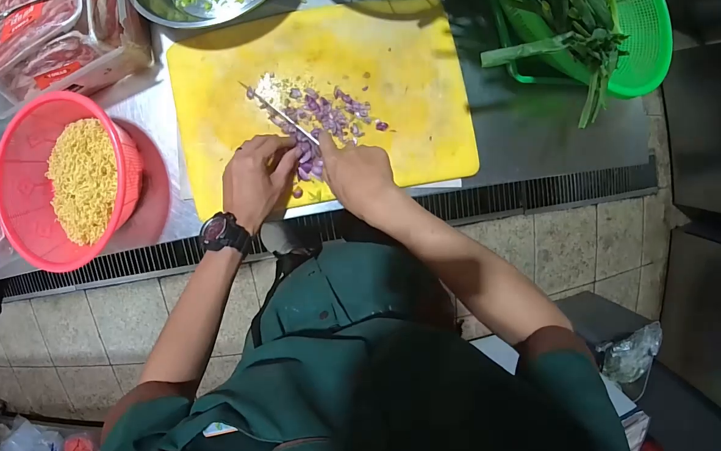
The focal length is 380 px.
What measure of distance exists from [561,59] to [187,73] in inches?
21.89

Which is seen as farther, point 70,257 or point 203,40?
point 203,40

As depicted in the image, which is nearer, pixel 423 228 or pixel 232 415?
pixel 232 415

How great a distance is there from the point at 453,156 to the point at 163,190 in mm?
456

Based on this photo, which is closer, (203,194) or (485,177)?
(203,194)

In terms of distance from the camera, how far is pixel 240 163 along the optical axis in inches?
17.69

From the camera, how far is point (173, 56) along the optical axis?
488 mm

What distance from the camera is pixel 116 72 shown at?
0.453m

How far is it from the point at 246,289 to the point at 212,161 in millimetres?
923

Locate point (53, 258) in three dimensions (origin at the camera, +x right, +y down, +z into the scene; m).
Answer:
(-0.460, 0.043, 0.426)

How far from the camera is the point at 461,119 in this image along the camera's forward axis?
1.827 feet

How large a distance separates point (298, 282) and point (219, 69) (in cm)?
33.8

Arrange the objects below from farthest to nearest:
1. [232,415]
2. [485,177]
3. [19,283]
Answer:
1. [19,283]
2. [485,177]
3. [232,415]

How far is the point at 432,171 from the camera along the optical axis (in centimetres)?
56.5

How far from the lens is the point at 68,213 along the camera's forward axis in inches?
18.04

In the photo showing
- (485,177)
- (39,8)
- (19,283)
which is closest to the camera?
(39,8)

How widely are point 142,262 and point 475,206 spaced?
134.8 cm

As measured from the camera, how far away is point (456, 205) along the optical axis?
4.597 feet

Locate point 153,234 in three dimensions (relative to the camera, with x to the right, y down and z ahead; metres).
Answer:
(-0.329, 0.011, 0.535)

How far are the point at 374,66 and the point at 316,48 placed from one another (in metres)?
0.090

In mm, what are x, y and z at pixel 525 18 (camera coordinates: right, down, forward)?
(236, -280, 419)

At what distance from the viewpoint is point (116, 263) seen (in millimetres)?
1305

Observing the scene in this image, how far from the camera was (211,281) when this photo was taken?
0.405 meters
